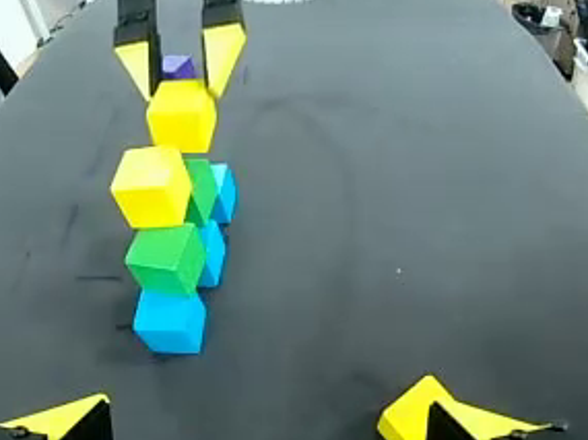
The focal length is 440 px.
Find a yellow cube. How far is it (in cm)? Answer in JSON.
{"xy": [153, 184], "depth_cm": 20.3}
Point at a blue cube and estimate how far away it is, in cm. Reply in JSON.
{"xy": [172, 319], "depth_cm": 22.4}
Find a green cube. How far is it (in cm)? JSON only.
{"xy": [168, 257], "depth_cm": 21.3}
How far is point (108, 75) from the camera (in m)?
0.467
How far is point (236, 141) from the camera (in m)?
0.353
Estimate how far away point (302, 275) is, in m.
0.266
